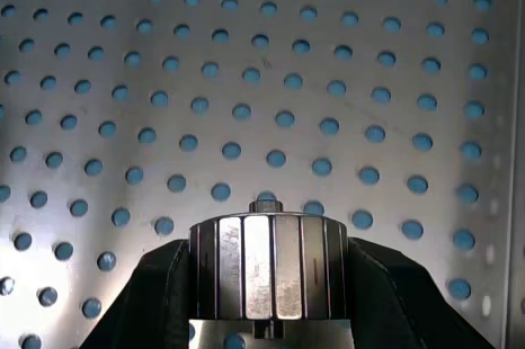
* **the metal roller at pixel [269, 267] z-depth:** 89 mm.
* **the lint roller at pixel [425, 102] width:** Can't see any lint roller.
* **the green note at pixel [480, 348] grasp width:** Not found.
